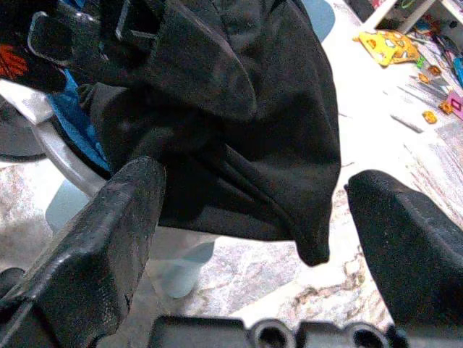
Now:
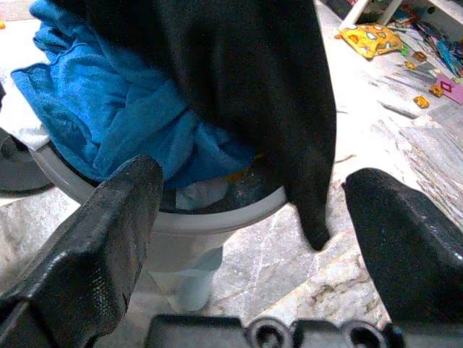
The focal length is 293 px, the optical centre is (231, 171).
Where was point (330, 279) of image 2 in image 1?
[315, 282]
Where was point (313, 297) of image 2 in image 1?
[297, 298]
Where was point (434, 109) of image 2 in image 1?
[441, 126]
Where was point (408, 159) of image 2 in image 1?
[408, 172]
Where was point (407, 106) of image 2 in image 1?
[415, 120]
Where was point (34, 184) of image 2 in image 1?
[28, 151]
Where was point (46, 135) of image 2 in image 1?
[49, 110]
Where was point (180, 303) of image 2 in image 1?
[165, 288]
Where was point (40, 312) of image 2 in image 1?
on the gripper
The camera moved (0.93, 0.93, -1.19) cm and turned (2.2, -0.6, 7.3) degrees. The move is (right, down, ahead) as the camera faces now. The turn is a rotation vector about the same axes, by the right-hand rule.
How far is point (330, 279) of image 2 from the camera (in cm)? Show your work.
Match in image 1: (315, 282)
Lens distortion: small
Corrected for the turn = (315, 282) rotated by (-2.2, 0.6, -7.3) degrees = (334, 283)
Parallax in x = 334 − 330 = 4 px, too small to triangulate
Depth by eye ≈ 88.3 cm
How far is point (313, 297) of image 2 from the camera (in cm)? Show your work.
Match in image 1: (297, 298)
Lens distortion: small
Corrected for the turn = (297, 298) rotated by (-2.2, 0.6, -7.3) degrees = (318, 302)
Parallax in x = 318 − 313 = 5 px, too small to triangulate
Depth by eye ≈ 83.7 cm
